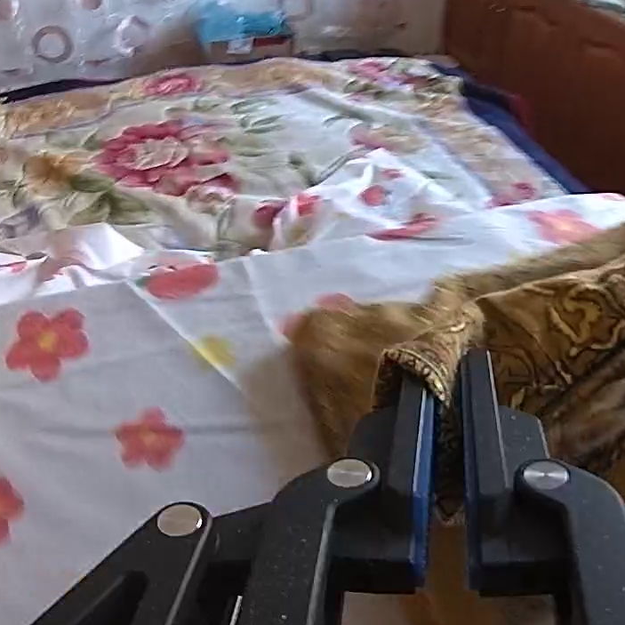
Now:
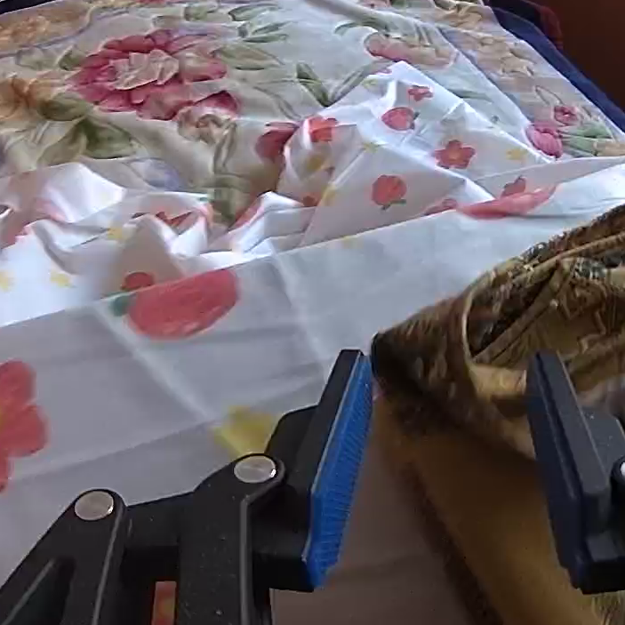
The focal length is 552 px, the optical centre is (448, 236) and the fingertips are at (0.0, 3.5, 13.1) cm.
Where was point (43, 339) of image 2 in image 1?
[91, 298]
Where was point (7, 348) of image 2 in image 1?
[65, 302]
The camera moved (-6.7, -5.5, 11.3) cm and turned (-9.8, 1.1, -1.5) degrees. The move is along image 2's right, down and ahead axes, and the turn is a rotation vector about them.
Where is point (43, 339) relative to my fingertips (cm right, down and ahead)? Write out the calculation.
Same point in image 1: (91, 298)
Lens distortion: large, but it mostly cancels out here
With the camera's turn undone = (91, 298) rotated by (9.8, -1.1, 1.5) degrees = (77, 194)
Disparity in y = 194 - 339 = -145 px
Pixels from centre = 194 - 236 = -42 px
Depth = (focal length * move down - pixels from centre * move ahead) / disparity = (552 * (-5.5) - (-42) * 11.3) / (-145) = (-3036 - (-474.6)) / (-145) = -2561.4 / (-145) = 17.7 cm
Right of the camera ≈ -16.5 cm
Down from the camera ≈ 4.2 cm
Offset = (right, down, depth) - fingertips = (-16.5, 4.2, 17.7) - (0.0, 3.5, 13.1) = (-16.5, 0.7, 4.6) cm
Between the fingers? no
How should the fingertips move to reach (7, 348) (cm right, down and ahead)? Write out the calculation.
Same point in image 1: (65, 302)
Lens distortion: too large to triangulate
Depth ≈ 15.9 cm
Right of the camera ≈ -17.1 cm
Down from the camera ≈ 4.3 cm
Offset = (right, down, depth) - fingertips = (-17.1, 4.3, 15.9) - (0.0, 3.5, 13.1) = (-17.1, 0.8, 2.8) cm
Between the fingers? no
